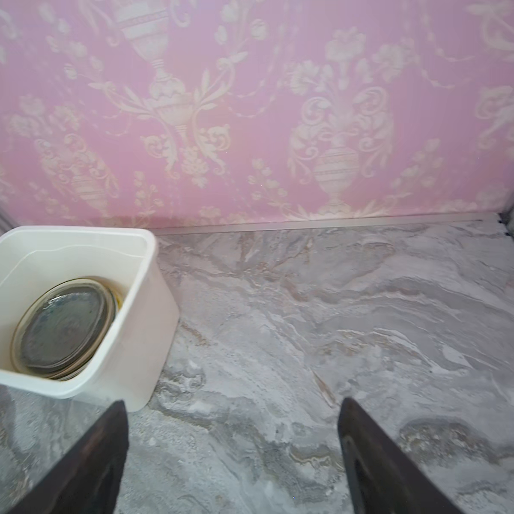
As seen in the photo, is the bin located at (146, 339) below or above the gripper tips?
above
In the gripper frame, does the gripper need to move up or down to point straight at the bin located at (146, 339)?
down
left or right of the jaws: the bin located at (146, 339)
left
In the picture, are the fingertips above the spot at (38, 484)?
yes
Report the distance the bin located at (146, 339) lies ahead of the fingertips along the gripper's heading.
26.8cm
